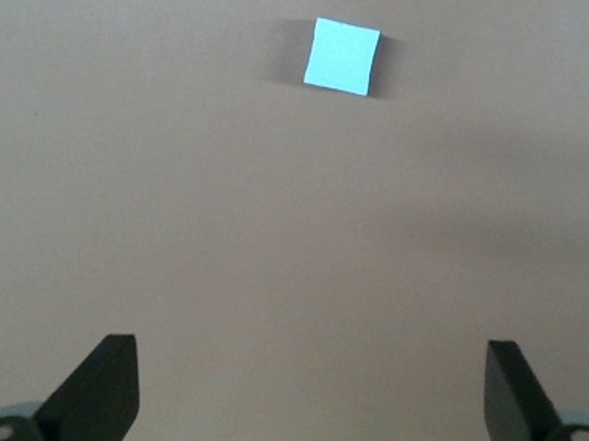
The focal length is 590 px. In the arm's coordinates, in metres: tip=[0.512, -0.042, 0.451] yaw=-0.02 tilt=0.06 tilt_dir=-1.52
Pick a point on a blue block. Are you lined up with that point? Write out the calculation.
Blue block: at (342, 51)
Spot straight below the gripper: (337, 144)
Gap right in the image ≈ 0.007 m
Gap up in the image ≈ 0.094 m
Image right, in the arm's axes = (cos(yaw), sin(yaw)) = (cos(-0.02), sin(-0.02)) = (1.000, -0.020)
Image up, in the arm's axes = (-sin(yaw), cos(yaw)) = (0.020, 1.000)
Move = gap right · image right + gap up · image up = 0.007 · (1.000, -0.020) + 0.094 · (0.020, 1.000) = (0.009, 0.094) m
Target = tip + move = (0.512, -0.042) + (0.009, 0.094) = (0.521, 0.052) m
Distance to move = √(0.009² + 0.094²) = 0.094 m
Lined up (within 0.02 m)? 0.094 ≥ 0.02, so no
